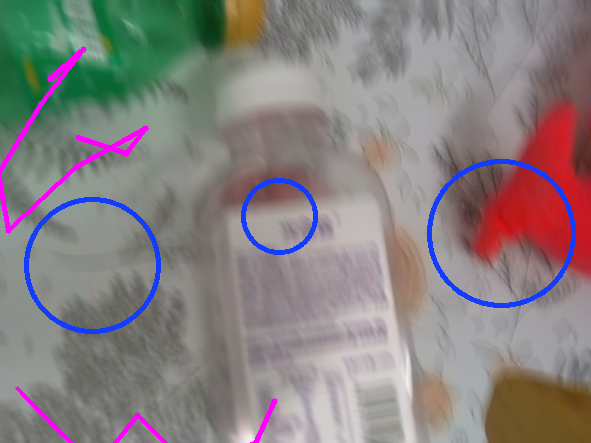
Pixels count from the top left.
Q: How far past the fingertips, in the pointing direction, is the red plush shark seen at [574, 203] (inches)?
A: 4.0 in
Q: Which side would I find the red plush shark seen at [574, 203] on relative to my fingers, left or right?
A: right
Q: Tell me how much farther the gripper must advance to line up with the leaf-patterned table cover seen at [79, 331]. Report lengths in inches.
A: 3.1 in
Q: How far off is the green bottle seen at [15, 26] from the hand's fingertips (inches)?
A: 4.8 in
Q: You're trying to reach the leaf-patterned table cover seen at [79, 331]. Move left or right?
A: left
